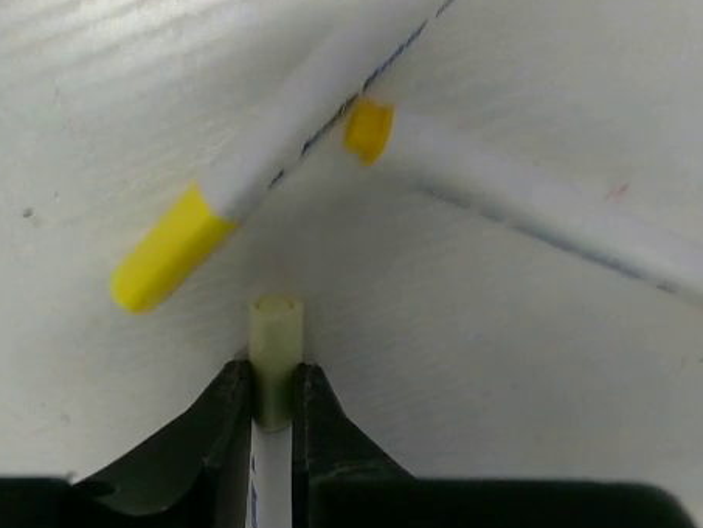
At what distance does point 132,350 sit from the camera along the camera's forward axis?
142 millimetres

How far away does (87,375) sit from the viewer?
0.143 metres

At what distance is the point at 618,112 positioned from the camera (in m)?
0.132

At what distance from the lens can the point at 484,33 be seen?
0.406 feet

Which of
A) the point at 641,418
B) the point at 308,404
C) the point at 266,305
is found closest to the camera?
the point at 308,404

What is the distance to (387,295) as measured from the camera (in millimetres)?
142

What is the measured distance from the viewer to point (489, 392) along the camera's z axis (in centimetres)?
15.5

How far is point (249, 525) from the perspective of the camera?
0.166 m

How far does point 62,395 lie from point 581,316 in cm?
12.8

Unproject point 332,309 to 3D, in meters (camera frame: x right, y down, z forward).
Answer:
(-0.005, 0.011, 0.143)

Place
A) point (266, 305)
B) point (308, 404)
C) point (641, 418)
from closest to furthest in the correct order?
point (308, 404) → point (266, 305) → point (641, 418)

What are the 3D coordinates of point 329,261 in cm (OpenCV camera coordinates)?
(-0.5, 0.0, 13.8)

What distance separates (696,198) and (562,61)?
0.044m

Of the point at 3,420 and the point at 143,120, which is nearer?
the point at 143,120

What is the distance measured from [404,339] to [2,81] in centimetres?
10.3

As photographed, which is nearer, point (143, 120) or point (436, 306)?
point (143, 120)

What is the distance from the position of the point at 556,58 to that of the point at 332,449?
3.49 inches

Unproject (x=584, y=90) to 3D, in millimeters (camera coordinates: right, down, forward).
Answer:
(47, -35, 130)

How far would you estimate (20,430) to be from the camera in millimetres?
147

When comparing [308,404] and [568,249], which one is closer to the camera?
[308,404]

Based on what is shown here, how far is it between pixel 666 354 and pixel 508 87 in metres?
0.079

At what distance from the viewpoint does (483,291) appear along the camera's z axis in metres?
0.144
